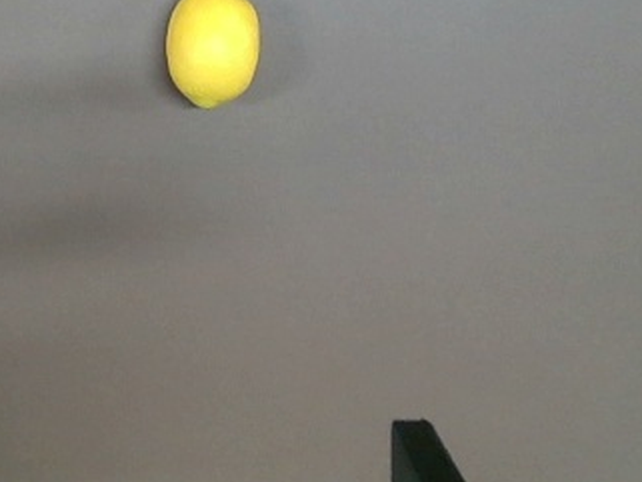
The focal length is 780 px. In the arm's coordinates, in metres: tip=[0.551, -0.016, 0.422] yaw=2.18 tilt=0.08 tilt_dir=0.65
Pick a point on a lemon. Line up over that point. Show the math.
Lemon: at (215, 29)
Where the gripper would land: (195, 120)
Gap right in the picture ≈ 0.015 m
Gap up in the picture ≈ 0.070 m
Picture right, in the arm's axes = (cos(yaw), sin(yaw)) = (cos(2.18), sin(2.18)) = (-0.572, 0.820)
Picture up, in the arm's axes = (-sin(yaw), cos(yaw)) = (-0.820, -0.572)
Move = gap right · picture right + gap up · picture up = 0.015 · (-0.572, 0.820) + 0.070 · (-0.820, -0.572) = (-0.066, -0.028) m
Target = tip + move = (0.551, -0.016) + (-0.066, -0.028) = (0.485, -0.044) m
Distance to move = √((-0.066)² + (-0.028)²) = 0.072 m
Lined up to begin with (within 0.02 m)? 0.072 ≥ 0.02, so no
